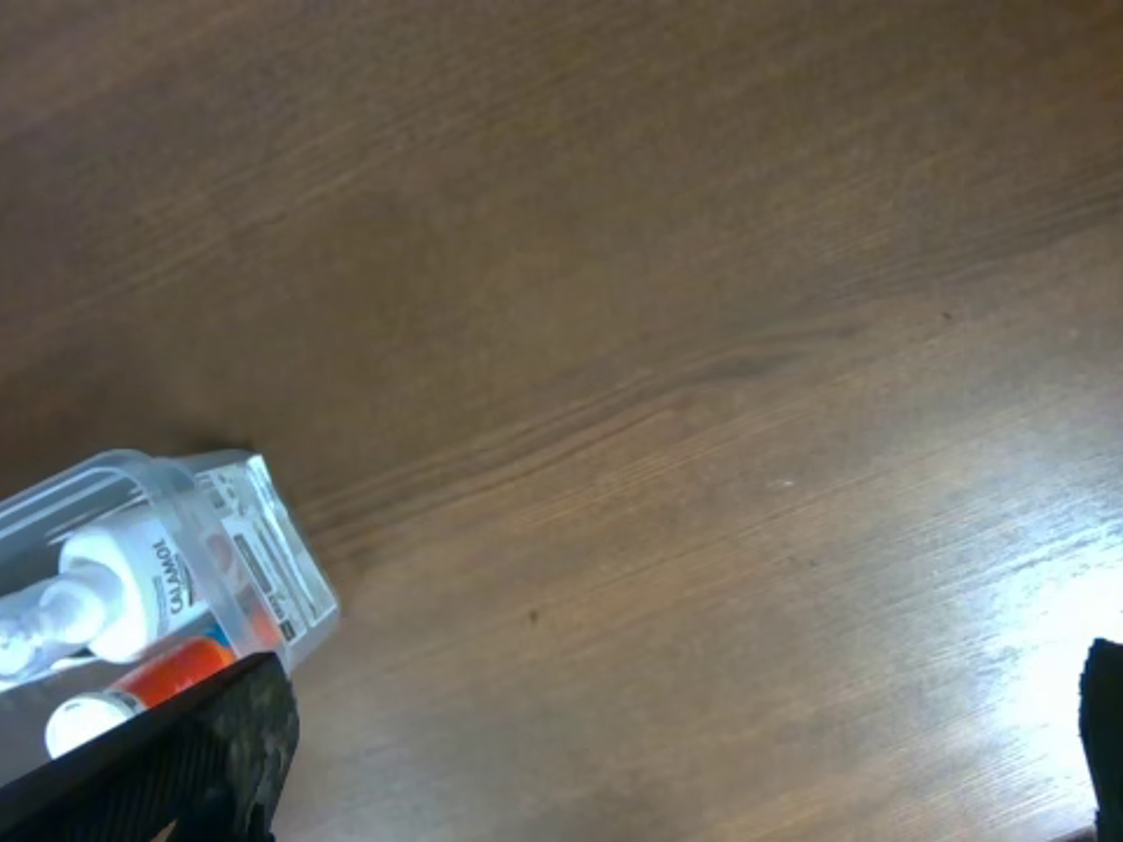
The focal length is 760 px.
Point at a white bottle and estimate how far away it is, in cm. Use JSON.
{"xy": [127, 546], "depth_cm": 31.2}
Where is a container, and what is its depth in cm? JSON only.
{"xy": [193, 506], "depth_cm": 33.5}
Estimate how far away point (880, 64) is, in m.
0.378
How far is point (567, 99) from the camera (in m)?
0.385
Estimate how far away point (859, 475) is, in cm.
40.2
